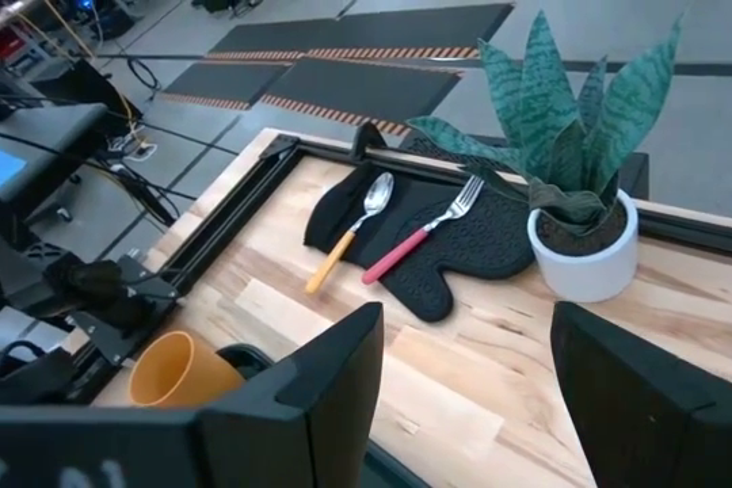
Say whether the black oven mitt located at (479,246) is left of the gripper. (Y/N)
=> N
What's the remaining forward stroke to the black oven mitt located at (479,246), in mm?
=> 377 mm
Along the approach direction, how far must the gripper still advance to reach the fork located at (460,205), in mm?
=> 434 mm
